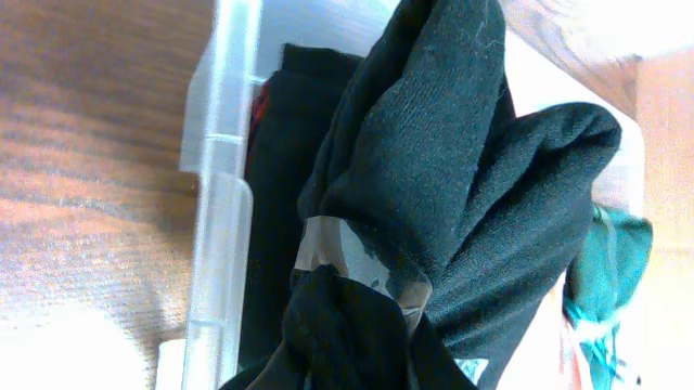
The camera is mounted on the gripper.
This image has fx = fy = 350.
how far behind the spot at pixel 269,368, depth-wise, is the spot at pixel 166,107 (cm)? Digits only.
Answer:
15
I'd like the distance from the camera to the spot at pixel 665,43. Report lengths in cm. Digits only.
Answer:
74
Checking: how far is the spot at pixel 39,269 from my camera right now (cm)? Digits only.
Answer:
18
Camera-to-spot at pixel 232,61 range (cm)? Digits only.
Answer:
10
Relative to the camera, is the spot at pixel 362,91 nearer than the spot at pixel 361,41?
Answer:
Yes.
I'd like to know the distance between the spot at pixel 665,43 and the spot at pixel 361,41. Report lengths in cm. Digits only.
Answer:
81
